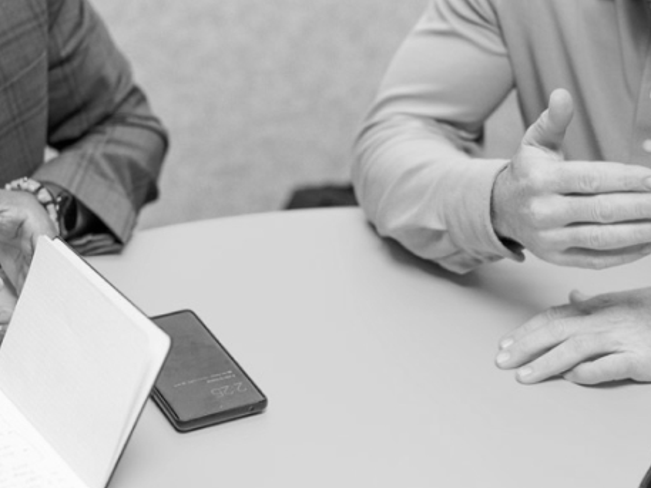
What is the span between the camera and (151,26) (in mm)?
2468

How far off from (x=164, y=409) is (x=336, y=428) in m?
0.15

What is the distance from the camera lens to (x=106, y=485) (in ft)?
3.00

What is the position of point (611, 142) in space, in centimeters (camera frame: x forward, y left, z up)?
(140, -33, 12)

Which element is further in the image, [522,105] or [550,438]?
[522,105]

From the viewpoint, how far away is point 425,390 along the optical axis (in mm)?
1063

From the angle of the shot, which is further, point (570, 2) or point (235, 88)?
point (235, 88)

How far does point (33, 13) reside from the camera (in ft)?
4.63

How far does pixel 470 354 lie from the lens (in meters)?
1.12

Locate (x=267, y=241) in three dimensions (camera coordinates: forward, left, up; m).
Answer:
(1.35, 0.06, 0.00)

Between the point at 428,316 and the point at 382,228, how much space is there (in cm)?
17

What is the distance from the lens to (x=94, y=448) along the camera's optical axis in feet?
3.00

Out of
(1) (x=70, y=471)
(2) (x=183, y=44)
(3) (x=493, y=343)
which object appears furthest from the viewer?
(2) (x=183, y=44)

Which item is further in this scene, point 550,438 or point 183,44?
point 183,44

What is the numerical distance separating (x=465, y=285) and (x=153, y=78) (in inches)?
55.2

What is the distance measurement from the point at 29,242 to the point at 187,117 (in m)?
1.36

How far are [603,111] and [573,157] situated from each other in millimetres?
89

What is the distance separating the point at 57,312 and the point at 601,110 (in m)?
0.70

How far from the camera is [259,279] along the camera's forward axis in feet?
4.15

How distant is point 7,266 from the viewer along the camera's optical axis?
4.11ft

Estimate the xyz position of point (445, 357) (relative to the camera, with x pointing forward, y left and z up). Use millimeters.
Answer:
(1118, -111, -106)

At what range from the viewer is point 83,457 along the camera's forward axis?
924 millimetres

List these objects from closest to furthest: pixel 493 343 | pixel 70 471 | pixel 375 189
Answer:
pixel 70 471
pixel 493 343
pixel 375 189
